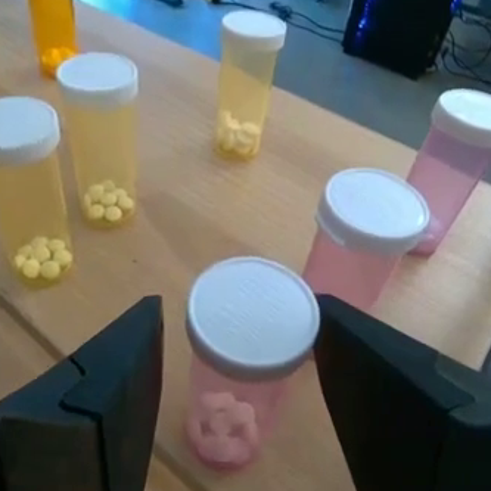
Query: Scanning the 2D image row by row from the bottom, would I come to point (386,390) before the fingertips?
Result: Yes.
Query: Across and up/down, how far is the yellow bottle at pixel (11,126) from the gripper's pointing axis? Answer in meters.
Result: 0.064 m to the left, then 0.037 m up.
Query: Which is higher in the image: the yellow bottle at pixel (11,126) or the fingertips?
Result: The yellow bottle at pixel (11,126).
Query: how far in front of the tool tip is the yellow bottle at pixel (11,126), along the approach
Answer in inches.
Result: 1.6 in.
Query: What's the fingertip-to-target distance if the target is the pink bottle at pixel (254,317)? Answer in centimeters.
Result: 1.7 cm.
